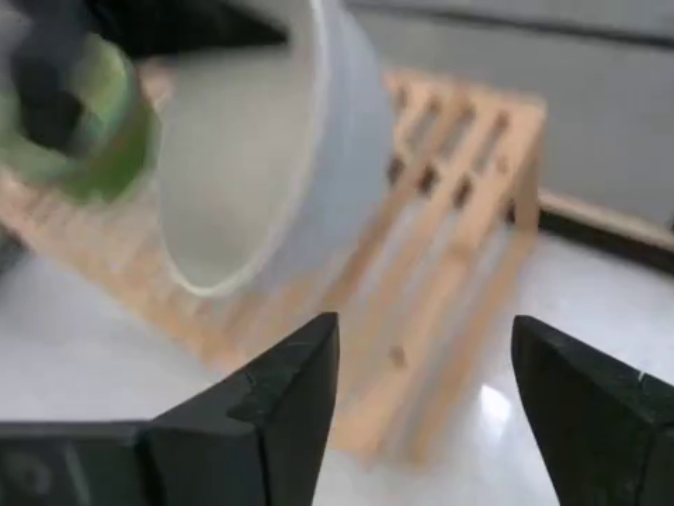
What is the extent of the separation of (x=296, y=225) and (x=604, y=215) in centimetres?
35.8

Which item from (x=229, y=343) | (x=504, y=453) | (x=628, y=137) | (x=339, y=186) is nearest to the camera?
(x=339, y=186)

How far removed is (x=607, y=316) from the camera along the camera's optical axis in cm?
38.7

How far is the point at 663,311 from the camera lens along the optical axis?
373 millimetres

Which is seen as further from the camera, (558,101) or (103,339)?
(558,101)

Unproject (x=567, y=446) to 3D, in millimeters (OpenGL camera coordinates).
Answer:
(41, -34, -77)

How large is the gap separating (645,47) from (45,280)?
6.139 feet

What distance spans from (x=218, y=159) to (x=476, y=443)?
0.982ft

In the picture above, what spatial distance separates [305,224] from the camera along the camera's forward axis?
211mm

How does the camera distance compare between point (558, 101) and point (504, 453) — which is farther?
point (558, 101)

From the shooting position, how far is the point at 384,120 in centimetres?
23.3

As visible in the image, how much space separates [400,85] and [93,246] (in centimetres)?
26.8

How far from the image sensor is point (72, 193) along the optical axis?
0.388m

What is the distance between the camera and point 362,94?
0.213 meters

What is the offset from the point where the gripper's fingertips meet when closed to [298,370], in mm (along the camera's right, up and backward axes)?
(-29, 0, 30)

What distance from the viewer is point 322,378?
0.298ft

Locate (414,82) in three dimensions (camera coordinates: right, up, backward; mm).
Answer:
(61, 133, -353)

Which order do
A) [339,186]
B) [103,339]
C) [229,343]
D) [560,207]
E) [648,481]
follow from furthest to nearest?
[103,339], [560,207], [229,343], [339,186], [648,481]

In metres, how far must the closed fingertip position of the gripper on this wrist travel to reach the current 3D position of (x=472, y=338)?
0.333

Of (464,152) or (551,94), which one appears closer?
(464,152)

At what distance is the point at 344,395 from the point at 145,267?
0.182 meters

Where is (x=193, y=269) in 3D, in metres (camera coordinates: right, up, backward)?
(-0.076, -0.009, -0.256)

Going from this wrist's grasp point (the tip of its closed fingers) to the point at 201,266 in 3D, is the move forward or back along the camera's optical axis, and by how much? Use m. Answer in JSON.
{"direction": "forward", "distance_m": 0.149}

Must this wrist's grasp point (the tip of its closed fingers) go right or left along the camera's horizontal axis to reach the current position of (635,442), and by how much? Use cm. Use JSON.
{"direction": "right", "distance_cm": 1.8}

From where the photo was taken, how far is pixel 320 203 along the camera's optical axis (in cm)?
20.9

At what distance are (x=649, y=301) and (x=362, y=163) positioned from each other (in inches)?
12.69

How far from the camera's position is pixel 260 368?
79mm
